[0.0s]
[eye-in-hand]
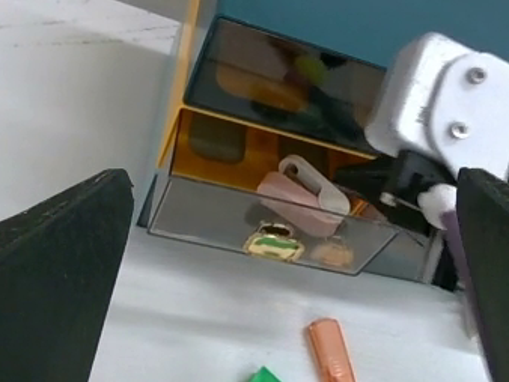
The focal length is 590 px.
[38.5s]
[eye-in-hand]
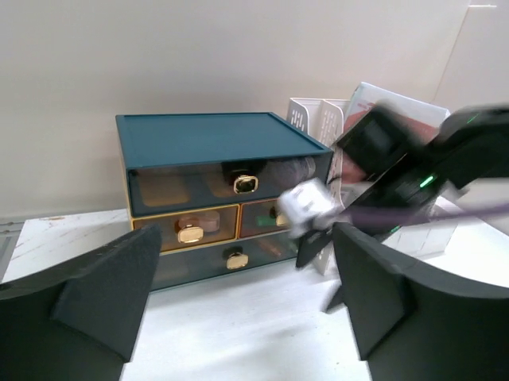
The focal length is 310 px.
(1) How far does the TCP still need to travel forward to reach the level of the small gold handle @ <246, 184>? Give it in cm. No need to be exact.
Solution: The small gold handle @ <246, 184>: 23cm.
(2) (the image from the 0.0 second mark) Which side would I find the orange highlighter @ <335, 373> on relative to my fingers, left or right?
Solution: Easy: right.
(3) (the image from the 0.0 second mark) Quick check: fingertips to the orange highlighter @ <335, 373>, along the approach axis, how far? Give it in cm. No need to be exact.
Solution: Approx. 5cm.
